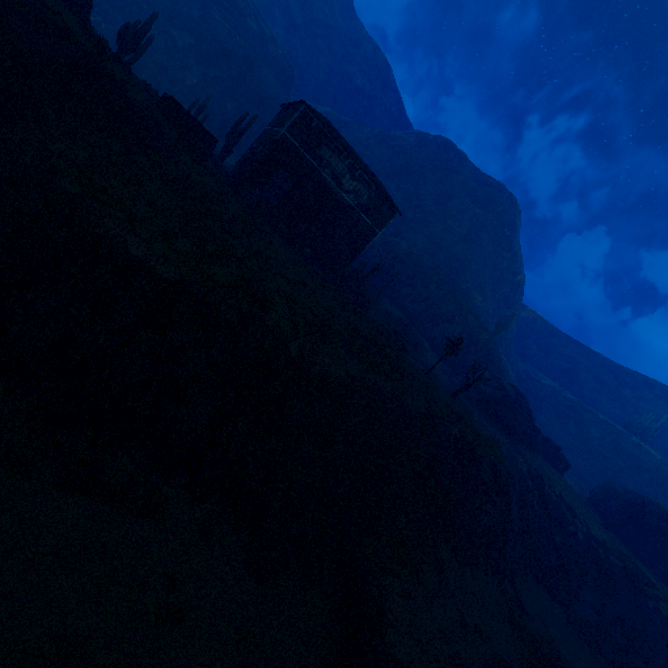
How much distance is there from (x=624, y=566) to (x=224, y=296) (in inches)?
1317

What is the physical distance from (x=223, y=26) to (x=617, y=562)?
6913 centimetres

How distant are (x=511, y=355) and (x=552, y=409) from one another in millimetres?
11240

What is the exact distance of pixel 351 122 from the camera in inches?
3014

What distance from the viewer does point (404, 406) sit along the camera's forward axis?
20.8 meters

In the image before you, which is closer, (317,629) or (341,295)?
(317,629)

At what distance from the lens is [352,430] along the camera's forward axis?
17.5m

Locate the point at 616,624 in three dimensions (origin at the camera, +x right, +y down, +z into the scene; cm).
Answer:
(1773, 1819, 2504)

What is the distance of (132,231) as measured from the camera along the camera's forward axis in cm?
1494

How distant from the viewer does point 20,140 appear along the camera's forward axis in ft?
47.4

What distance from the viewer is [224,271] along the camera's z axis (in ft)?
54.6

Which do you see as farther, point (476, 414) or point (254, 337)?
point (476, 414)

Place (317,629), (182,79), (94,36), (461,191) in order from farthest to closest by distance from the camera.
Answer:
(461,191) > (182,79) > (94,36) > (317,629)

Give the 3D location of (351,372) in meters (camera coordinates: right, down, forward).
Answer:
(0.85, 1.78, 19.12)

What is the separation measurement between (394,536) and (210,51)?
56.5 m

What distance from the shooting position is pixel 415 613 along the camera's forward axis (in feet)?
47.3

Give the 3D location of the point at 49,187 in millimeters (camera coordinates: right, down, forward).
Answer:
(-9005, -4626, 13878)

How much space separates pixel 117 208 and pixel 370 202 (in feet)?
65.0

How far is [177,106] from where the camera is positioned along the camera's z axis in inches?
899

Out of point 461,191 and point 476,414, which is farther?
point 461,191

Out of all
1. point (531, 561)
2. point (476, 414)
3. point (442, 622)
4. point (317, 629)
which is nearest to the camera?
point (317, 629)

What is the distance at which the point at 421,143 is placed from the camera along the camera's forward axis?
74.3 m

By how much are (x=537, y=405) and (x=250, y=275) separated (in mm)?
67134
